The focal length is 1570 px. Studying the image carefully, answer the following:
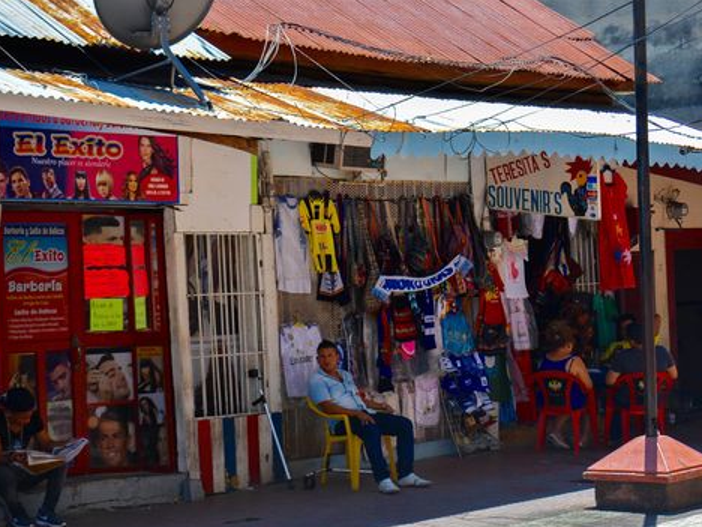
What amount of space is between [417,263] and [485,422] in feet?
6.17

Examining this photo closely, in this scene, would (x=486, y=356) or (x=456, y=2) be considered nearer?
(x=486, y=356)

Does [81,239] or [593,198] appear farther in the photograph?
[593,198]

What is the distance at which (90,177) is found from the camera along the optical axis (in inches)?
477

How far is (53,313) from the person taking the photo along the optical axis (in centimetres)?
1258

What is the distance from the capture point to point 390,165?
14885 mm

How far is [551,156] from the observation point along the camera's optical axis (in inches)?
650

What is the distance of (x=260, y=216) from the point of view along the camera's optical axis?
1359cm

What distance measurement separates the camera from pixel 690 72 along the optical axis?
2454 centimetres

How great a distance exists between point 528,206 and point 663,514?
5748 millimetres

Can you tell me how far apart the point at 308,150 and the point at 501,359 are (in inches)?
135

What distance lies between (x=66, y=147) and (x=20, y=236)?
3.05 ft

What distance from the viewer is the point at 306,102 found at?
13.4 metres

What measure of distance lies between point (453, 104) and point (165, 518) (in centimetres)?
553

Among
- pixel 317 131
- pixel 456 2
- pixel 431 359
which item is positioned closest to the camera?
pixel 317 131

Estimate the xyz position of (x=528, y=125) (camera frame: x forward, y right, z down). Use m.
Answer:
(14.56, 1.64, -1.27)

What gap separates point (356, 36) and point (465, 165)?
169 centimetres

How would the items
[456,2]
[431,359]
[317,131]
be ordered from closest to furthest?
[317,131] → [431,359] → [456,2]

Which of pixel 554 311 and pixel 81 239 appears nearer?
pixel 81 239

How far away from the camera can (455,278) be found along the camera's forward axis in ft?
50.4

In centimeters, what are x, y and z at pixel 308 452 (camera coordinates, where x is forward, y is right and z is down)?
(1407, -38, 169)

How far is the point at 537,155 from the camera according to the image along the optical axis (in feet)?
53.6

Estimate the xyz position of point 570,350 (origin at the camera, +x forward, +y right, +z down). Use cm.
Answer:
(1573, 219, 87)
